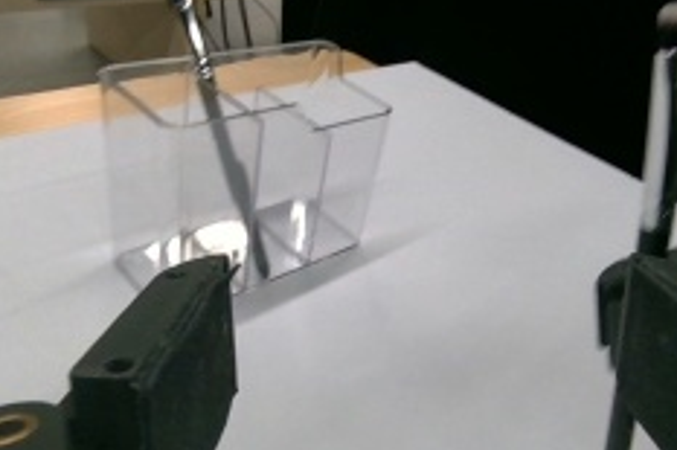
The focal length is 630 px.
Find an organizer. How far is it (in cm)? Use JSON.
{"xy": [242, 155], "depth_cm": 26.5}
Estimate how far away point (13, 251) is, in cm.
31.3
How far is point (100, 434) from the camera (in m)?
0.07
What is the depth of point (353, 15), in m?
1.43
